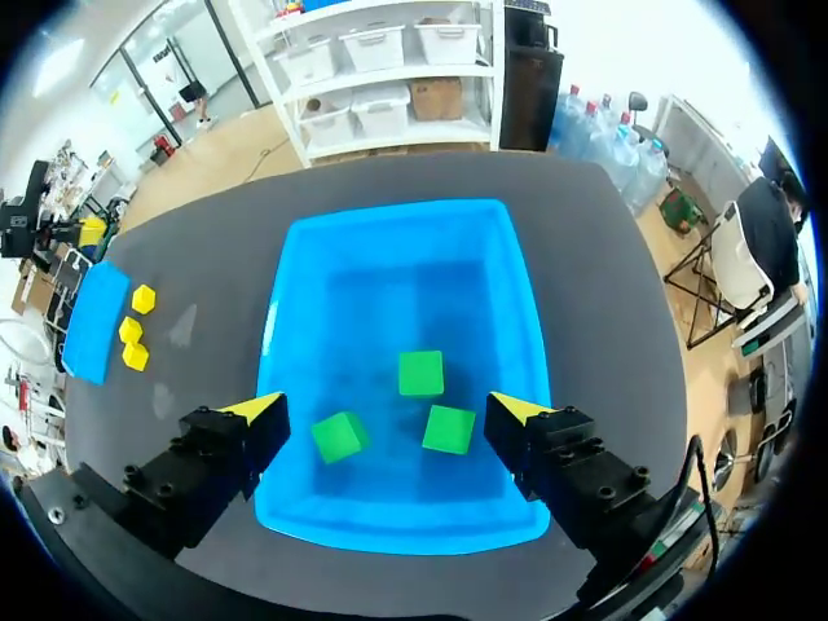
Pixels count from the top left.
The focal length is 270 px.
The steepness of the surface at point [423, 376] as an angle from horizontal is 0 degrees.
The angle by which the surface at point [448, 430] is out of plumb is 88 degrees.
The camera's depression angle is 66 degrees.
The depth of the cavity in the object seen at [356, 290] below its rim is 6.5 centimetres.
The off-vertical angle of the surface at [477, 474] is 88 degrees.
